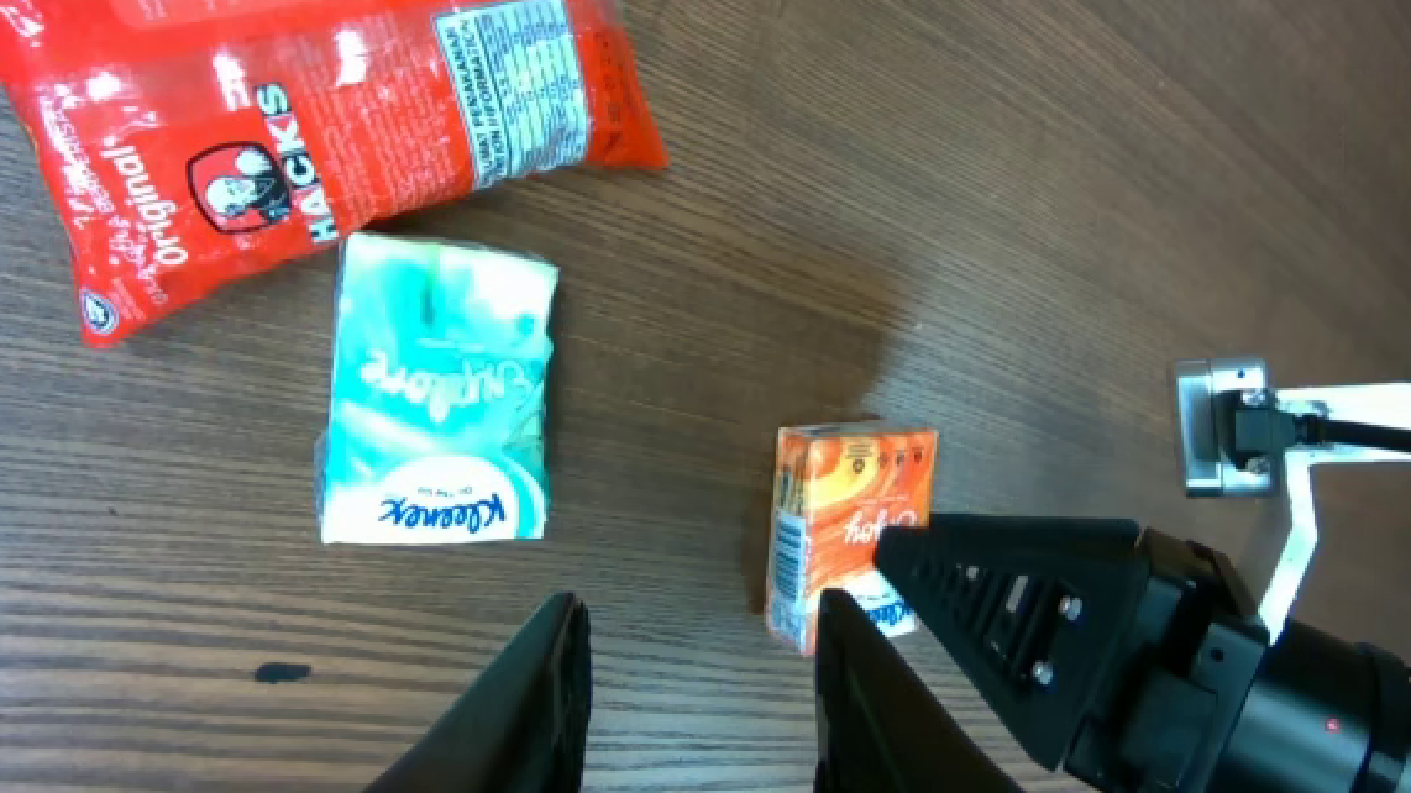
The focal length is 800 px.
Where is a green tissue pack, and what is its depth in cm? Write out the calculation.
Pixel: (438, 386)
Endpoints: (429, 543), (444, 242)
Size in the image = sqrt((444 - 429)^2 + (543 - 242)^2) = 301 px
Actual size ≈ 7.2 cm
Distance = focal length * actual size / size in the image = 800 * 7.2 / 301 = 19.1 cm
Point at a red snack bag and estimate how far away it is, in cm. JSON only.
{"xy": [282, 75], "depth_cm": 16.0}
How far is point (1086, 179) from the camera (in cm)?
33.7
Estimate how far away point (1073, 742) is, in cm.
22.5
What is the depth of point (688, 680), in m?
0.273
